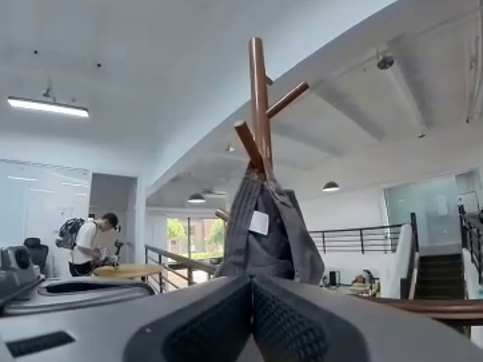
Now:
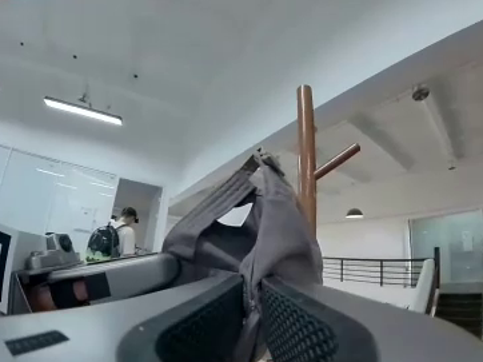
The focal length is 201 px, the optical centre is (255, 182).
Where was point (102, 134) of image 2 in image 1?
[69, 129]
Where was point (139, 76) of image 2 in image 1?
[102, 65]
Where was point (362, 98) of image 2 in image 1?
[323, 63]
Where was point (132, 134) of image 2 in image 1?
[100, 125]
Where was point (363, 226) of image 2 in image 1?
[340, 198]
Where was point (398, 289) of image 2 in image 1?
[379, 255]
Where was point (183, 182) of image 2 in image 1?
[157, 169]
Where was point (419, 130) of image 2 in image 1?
[387, 100]
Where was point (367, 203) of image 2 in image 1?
[342, 175]
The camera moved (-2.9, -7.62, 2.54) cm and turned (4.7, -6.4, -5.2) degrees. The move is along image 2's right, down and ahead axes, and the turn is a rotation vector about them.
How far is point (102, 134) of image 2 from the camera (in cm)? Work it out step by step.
Same point in image 1: (69, 129)
Lens distortion: too large to triangulate
Estimated depth ≈ 323.9 cm
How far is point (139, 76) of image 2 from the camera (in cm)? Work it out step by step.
Same point in image 1: (102, 65)
Lens distortion: too large to triangulate
Estimated depth ≈ 270.9 cm
